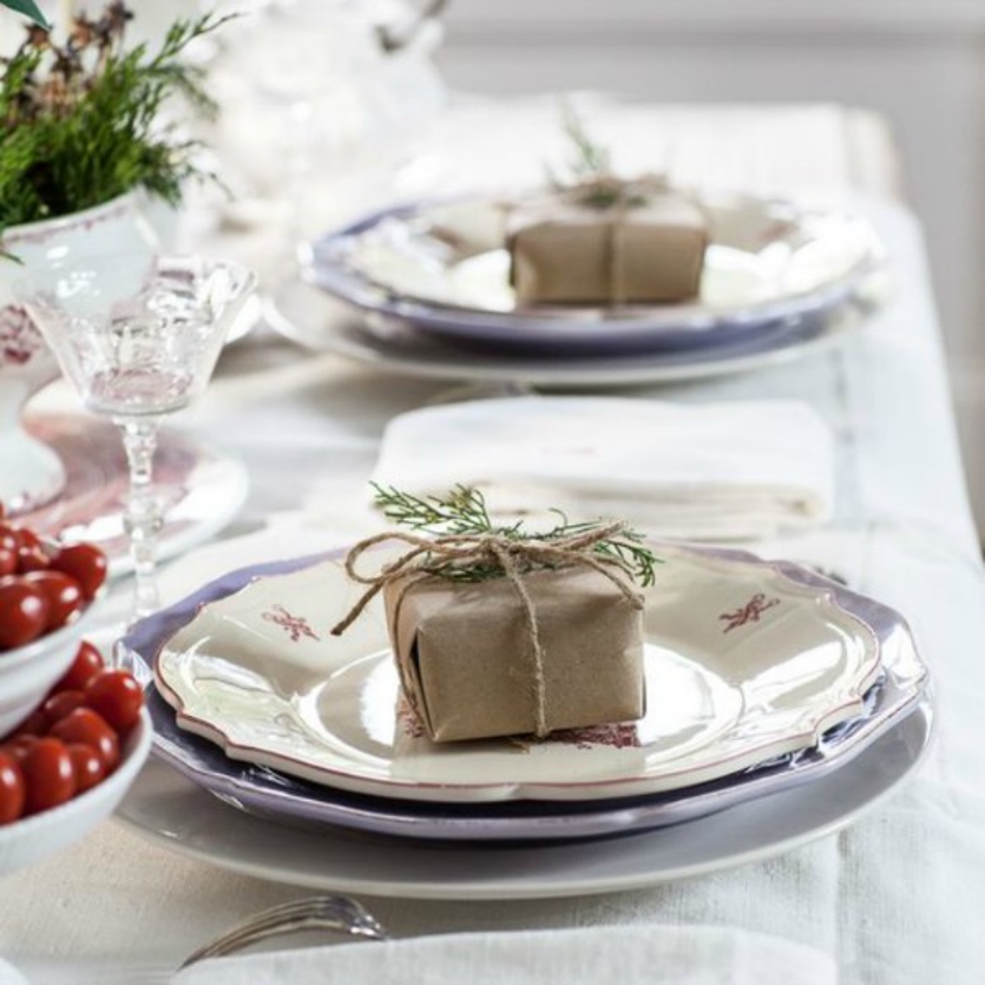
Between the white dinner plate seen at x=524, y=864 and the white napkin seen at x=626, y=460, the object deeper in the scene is the white napkin.
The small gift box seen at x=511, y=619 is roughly 7.7 cm across.
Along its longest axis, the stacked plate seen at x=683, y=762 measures 28.1 cm.
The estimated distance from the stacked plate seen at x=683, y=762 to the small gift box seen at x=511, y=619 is 8.3 cm.
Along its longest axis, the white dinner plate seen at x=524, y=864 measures 27.2 cm.
